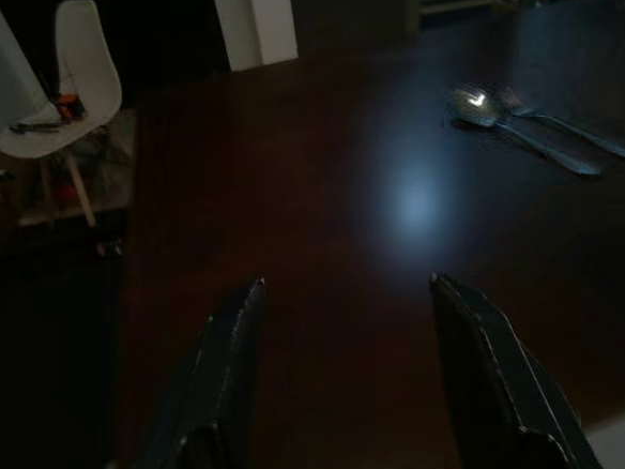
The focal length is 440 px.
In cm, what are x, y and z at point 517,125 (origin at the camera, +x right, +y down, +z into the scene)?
(20.5, -10.9, 43.5)

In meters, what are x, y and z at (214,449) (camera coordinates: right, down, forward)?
(-0.015, 0.033, 0.067)

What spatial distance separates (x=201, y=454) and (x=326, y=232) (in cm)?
28.3

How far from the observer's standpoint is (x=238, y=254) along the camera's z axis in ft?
1.111

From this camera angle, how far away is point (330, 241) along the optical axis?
337mm

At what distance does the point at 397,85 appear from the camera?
0.548m

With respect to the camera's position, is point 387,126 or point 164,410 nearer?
point 164,410

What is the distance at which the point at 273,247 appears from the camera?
1.114 feet

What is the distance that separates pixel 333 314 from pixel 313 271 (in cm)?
4.4

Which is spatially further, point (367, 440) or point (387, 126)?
point (387, 126)

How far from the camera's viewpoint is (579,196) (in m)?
0.344

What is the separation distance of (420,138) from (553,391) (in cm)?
39.2

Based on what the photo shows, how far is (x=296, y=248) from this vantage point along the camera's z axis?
33.5 cm

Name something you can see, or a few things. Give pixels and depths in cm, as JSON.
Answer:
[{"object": "spoon", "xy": [477, 103], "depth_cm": 44.9}]

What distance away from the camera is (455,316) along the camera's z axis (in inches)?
3.64

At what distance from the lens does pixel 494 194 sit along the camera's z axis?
1.174ft

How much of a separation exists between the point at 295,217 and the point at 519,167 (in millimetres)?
201

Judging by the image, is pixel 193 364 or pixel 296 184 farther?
pixel 296 184
